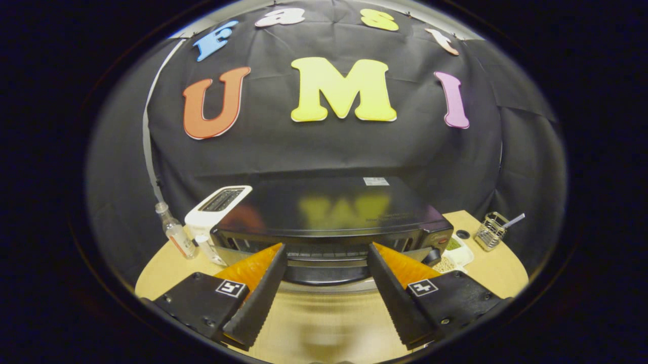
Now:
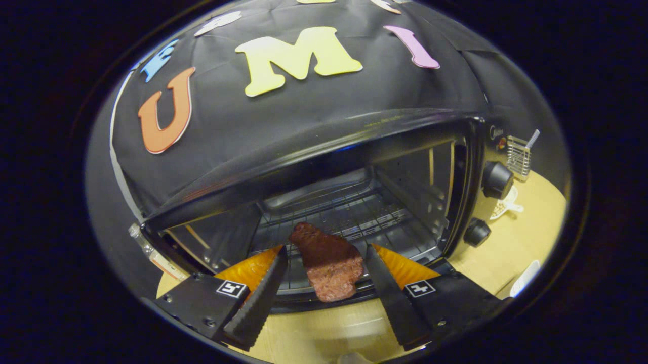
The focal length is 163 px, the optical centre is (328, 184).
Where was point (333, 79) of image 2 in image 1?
[368, 125]
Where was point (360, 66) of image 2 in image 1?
[394, 117]
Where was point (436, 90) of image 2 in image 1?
[455, 148]
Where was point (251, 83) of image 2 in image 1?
[298, 107]
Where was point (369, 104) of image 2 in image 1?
[388, 155]
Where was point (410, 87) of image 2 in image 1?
[429, 148]
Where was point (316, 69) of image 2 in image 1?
[356, 110]
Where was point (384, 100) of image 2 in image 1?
[402, 156]
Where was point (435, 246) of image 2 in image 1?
hidden
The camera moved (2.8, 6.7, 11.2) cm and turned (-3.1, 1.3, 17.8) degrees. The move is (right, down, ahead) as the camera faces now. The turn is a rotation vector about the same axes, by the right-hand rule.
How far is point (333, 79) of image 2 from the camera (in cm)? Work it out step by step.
Match in image 1: (368, 125)
Lens distortion: too large to triangulate
Depth by eye ≈ 36.9 cm
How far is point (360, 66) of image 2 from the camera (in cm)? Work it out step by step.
Match in image 1: (394, 117)
Lens distortion: too large to triangulate
Depth by eye ≈ 35.9 cm
